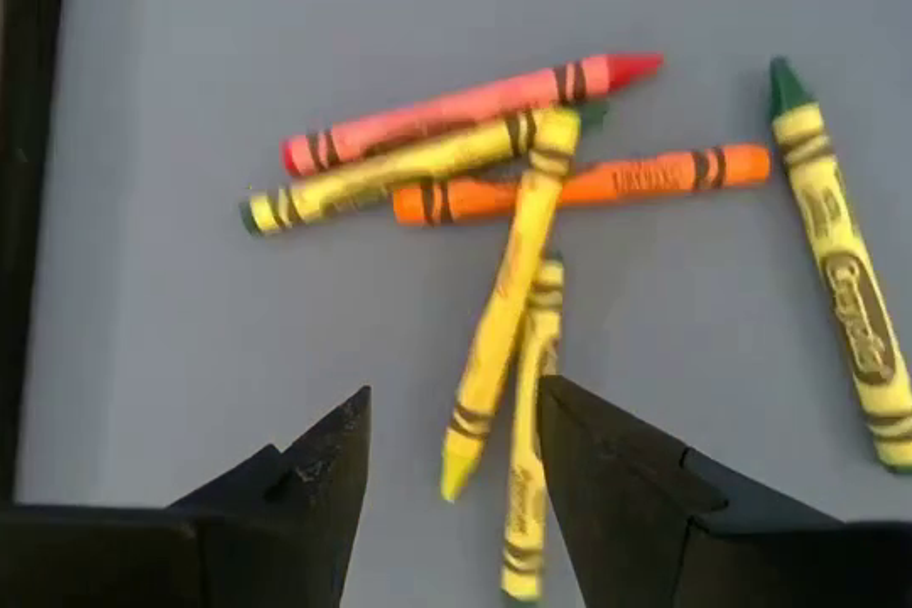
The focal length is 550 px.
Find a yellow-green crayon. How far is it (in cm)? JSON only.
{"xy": [539, 352], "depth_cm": 12.4}
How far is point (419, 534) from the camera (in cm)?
13.5
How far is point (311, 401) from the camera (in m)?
0.141
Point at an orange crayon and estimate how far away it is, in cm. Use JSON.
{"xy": [463, 200], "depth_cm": 12.9}
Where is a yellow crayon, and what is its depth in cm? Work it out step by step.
Location: (558, 127)
Edge pixels: (445, 499), (565, 109)
Apparent span = √((565 − 445)² + (499 − 109)²) = 408 px
Real span ≈ 9.4 cm
Distance from the camera = focal length × real span ÷ apparent span = 550 × 9.4 ÷ 408 = 12.7 cm
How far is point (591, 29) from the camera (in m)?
0.130
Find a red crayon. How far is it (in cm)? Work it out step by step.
Location: (580, 81)
Edge pixels: (282, 160), (662, 58)
Apparent span = √((662 − 282)² + (160 − 58)²) = 393 px
Real span ≈ 9.3 cm
Distance from the camera = focal length × real span ÷ apparent span = 550 × 9.3 ÷ 393 = 13.0 cm
